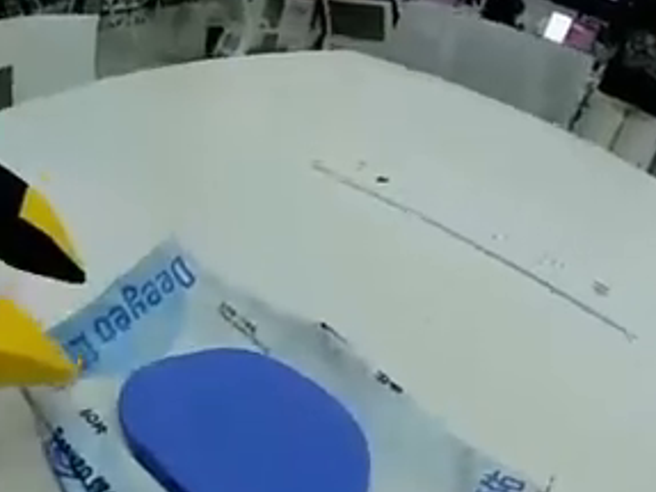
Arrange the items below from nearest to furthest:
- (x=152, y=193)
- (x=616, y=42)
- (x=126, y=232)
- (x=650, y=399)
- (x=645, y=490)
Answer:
(x=645, y=490) < (x=650, y=399) < (x=126, y=232) < (x=152, y=193) < (x=616, y=42)

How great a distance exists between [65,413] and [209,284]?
3.78 inches

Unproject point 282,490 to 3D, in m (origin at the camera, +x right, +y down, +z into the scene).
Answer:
(-0.018, 0.082, 0.149)

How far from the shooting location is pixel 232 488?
14.8cm

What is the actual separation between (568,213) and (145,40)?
203.64 inches

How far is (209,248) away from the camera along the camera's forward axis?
291 mm

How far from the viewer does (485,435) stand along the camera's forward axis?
192mm

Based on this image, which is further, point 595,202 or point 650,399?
point 595,202

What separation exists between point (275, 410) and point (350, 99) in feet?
1.766

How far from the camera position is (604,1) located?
2513 millimetres

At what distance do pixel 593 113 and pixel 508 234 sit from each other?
94.31 inches

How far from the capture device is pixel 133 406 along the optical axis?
172mm

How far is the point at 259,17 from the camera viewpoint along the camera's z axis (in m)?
3.115

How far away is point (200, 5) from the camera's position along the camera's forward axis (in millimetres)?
4647

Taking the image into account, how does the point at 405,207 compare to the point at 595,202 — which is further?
the point at 595,202

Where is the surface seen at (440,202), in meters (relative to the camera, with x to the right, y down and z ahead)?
(0.091, -0.038, 0.393)

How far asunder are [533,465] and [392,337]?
96mm

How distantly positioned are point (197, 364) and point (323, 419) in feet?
0.194

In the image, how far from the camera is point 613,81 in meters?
2.068

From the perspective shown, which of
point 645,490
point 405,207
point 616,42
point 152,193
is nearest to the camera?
point 645,490

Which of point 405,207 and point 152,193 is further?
point 405,207

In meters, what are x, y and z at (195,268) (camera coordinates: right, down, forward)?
(-0.068, 0.009, 0.242)

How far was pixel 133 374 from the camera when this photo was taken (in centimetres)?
18.5
